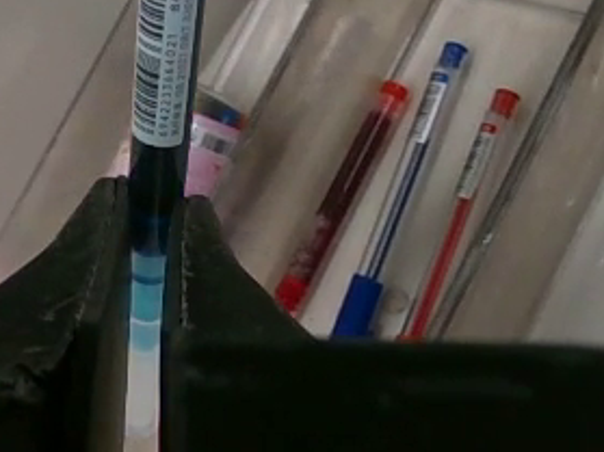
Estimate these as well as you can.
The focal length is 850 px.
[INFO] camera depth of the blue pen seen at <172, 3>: 11.7 cm
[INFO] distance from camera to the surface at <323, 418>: 3.4 cm
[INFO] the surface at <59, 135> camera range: 31.1 cm
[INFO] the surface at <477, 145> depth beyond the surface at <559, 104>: 6.4 cm
